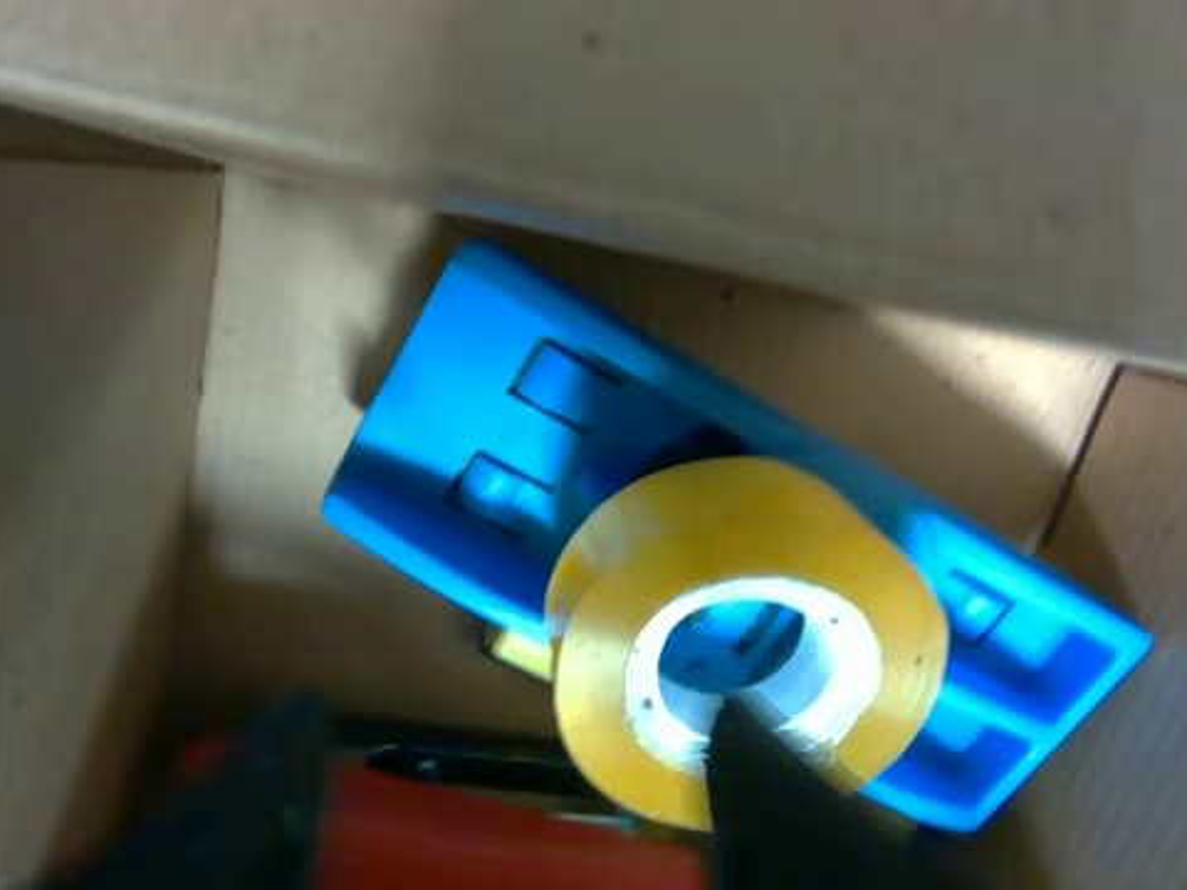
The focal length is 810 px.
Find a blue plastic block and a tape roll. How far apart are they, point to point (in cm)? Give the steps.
Blue plastic block: pixel (537, 406), depth ≈ 13.0 cm
Tape roll: pixel (730, 532), depth ≈ 10.6 cm
Gap across the image ≈ 3.0 cm
Depth gap = 13.0 − 10.6 = 2.4 cm
Total distance = √(gap across the image² + depth gap²) = √(3.0² + 2.4²) = 3.8 cm
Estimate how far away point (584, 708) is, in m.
0.112
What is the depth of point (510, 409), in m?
0.130
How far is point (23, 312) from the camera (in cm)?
8.4
